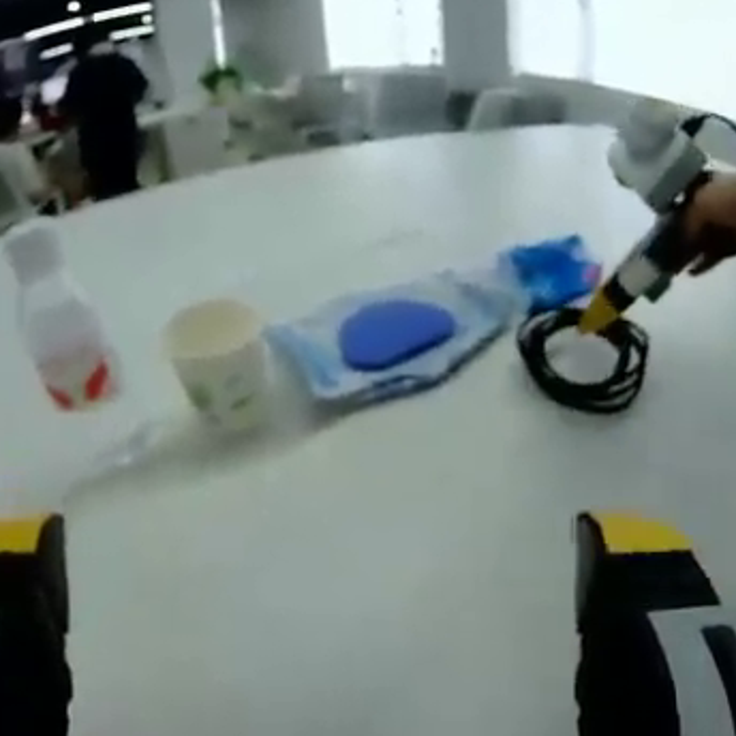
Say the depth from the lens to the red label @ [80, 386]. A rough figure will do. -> The camera is 25 cm from the red label @ [80, 386].
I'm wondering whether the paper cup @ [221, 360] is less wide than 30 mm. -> Nope
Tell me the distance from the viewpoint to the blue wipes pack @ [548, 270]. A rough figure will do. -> Around 45 cm.
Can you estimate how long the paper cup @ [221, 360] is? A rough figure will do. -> close to 9 cm
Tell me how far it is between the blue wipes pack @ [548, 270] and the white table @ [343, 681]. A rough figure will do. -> I get 43 cm.
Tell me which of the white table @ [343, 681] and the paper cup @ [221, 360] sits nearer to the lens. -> The white table is closer to the camera.
